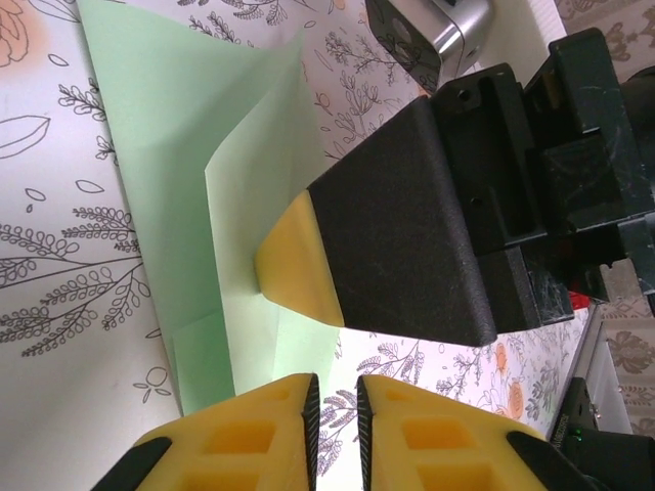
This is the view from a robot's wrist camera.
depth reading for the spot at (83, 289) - 0.11 m
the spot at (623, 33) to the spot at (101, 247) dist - 0.60 m
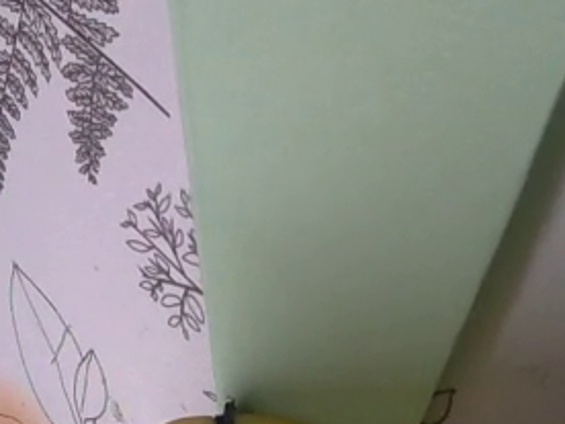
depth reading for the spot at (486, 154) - 0.07 m
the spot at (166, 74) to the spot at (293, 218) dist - 0.02 m
